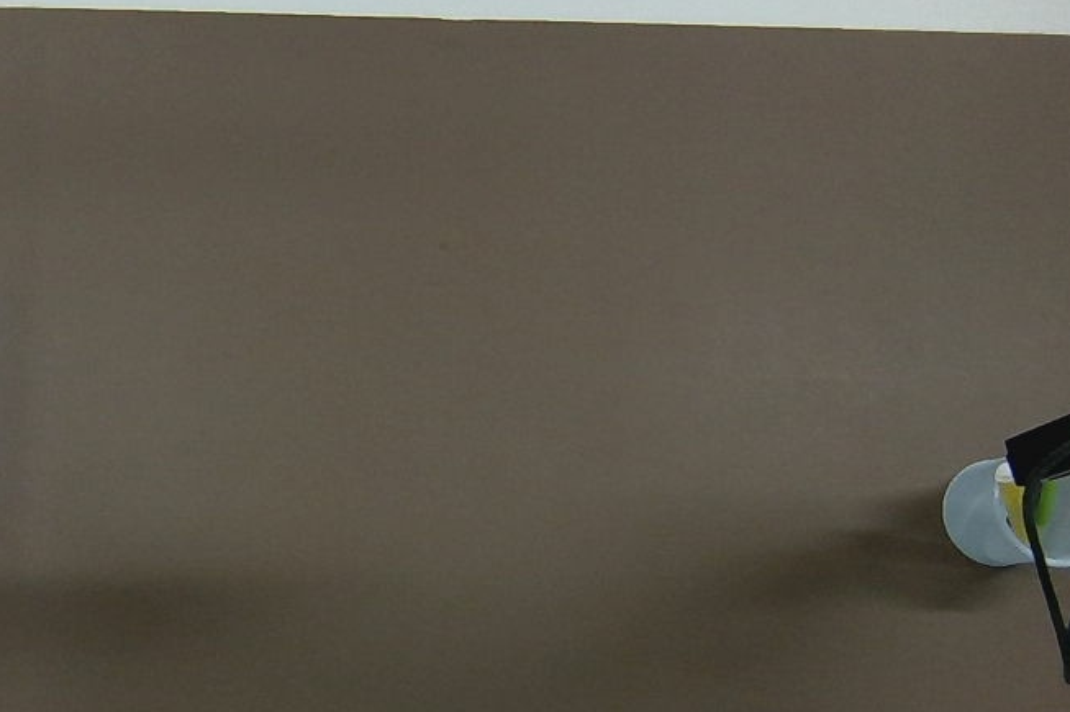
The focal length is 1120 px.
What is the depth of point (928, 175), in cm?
92.4
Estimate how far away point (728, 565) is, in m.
0.874
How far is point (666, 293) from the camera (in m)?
0.901
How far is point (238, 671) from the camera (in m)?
0.855
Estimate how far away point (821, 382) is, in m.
0.895
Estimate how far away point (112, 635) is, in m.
0.857
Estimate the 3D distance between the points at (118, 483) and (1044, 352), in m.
0.741
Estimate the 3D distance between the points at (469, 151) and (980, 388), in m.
0.453
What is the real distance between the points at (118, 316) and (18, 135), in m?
0.177
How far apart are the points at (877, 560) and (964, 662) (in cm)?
9.8
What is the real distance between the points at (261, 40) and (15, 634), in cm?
51.8
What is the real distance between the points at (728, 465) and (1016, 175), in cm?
34.6
